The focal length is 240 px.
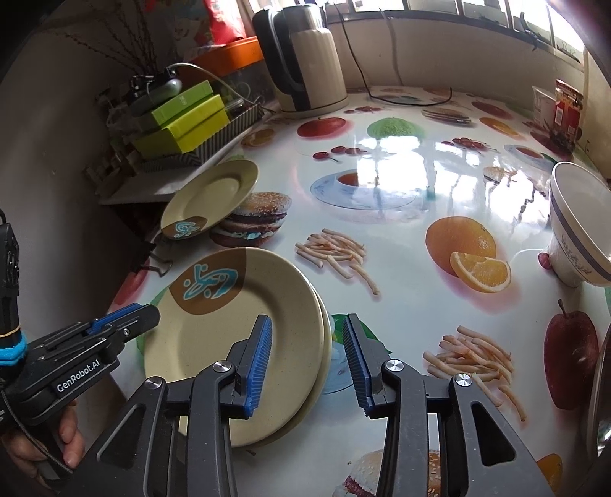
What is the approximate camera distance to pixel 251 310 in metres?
0.160

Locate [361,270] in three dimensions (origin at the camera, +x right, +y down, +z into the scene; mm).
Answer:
(42, 8, 173)

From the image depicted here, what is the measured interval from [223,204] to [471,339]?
276 mm

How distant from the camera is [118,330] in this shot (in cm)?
11.4

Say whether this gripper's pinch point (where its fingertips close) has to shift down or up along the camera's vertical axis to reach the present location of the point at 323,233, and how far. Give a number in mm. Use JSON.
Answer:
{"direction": "up", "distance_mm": 59}

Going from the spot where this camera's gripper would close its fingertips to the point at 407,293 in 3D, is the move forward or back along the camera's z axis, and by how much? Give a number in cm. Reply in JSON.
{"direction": "forward", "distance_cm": 2.2}

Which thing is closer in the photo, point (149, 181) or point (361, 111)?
point (361, 111)

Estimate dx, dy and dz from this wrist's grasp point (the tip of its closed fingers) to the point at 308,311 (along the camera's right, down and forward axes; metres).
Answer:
(0.001, -0.006, 0.010)

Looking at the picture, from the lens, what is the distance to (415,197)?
0.660 feet

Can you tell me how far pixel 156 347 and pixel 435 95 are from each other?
2.083 ft

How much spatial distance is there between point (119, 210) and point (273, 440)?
1052mm

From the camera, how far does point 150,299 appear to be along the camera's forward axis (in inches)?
8.62

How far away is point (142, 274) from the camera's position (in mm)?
251

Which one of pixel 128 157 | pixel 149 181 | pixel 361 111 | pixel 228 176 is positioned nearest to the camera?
pixel 228 176

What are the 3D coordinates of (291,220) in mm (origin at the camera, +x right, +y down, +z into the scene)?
(-13, -38, 225)

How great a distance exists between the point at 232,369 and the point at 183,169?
1.547 feet

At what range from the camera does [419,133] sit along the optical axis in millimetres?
269

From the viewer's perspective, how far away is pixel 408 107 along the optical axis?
339 millimetres

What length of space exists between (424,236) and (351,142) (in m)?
0.187

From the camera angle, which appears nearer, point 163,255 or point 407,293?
point 407,293

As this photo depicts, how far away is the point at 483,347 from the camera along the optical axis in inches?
4.40

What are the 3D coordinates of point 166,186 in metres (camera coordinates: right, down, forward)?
(-0.278, -0.147, 0.398)

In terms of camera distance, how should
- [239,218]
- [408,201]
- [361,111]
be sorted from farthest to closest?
1. [361,111]
2. [239,218]
3. [408,201]

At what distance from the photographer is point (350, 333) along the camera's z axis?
9.5cm

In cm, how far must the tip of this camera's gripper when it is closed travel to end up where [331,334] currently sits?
1.8

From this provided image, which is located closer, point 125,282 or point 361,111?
point 125,282

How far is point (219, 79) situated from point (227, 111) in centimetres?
9.9
